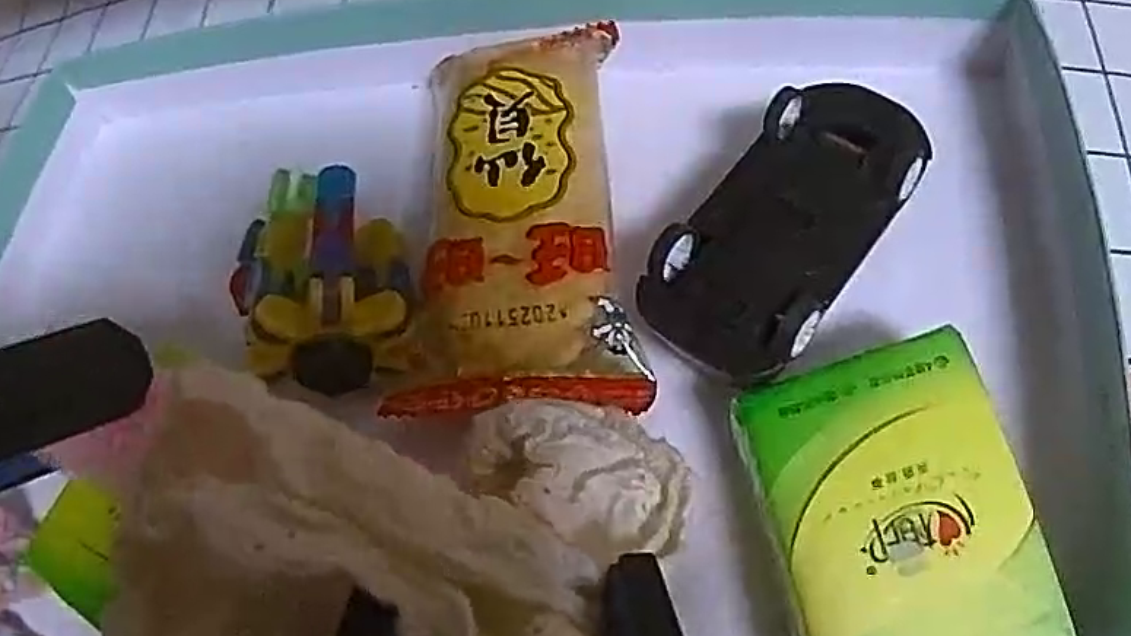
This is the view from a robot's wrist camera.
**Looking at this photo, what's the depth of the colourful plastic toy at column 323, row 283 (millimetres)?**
About 182 millimetres.

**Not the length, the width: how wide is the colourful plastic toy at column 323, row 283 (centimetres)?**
About 3.8 centimetres.

